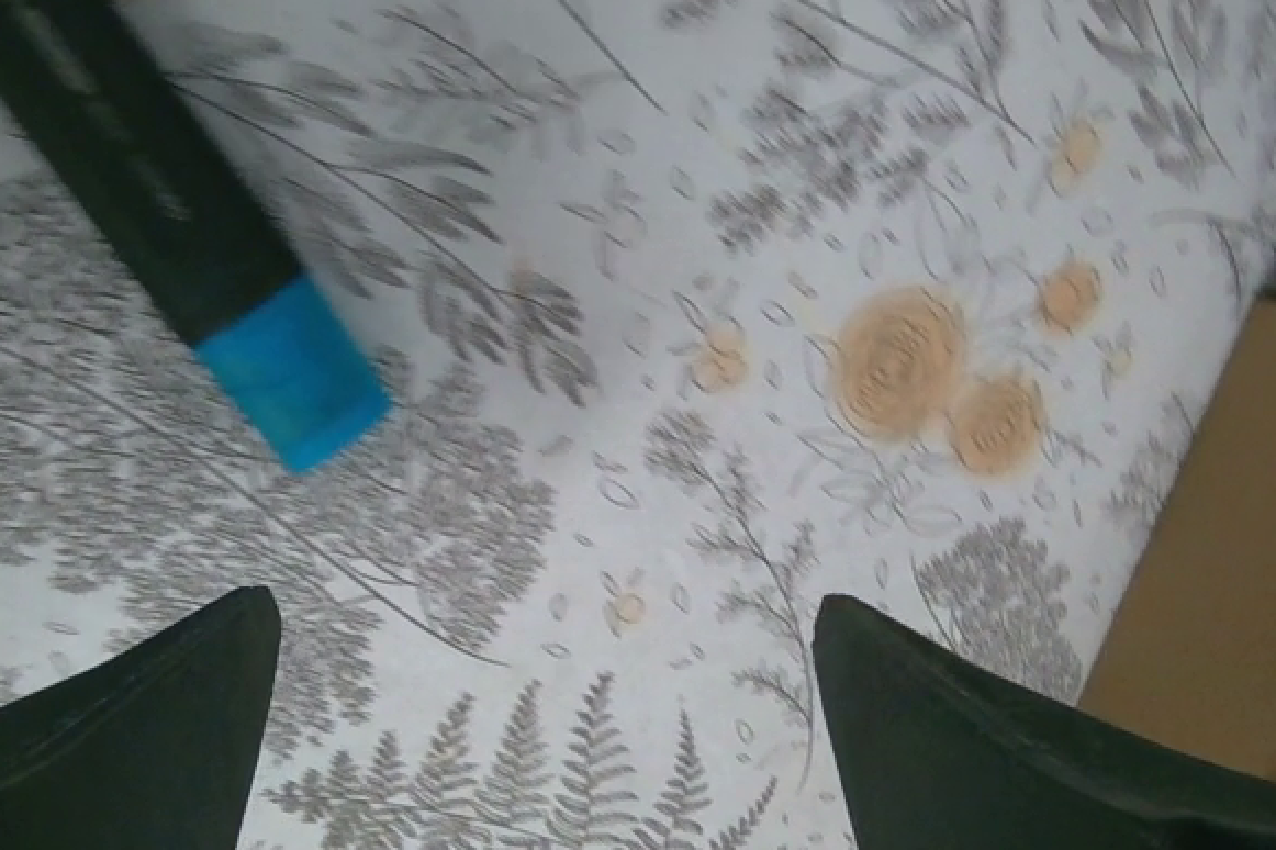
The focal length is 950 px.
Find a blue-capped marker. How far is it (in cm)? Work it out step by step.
Location: (130, 150)
Endpoints: (98, 227), (212, 141)
Apparent size = √((212 − 98)² + (227 − 141)²) = 143 px
Real size ≈ 2.5 cm
Distance = focal length × real size / apparent size = 950 × 2.5 / 143 = 16.6 cm
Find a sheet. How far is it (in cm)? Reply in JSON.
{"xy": [796, 242], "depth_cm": 22.2}
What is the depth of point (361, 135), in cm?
18.4
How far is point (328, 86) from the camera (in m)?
0.179
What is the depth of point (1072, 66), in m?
0.230
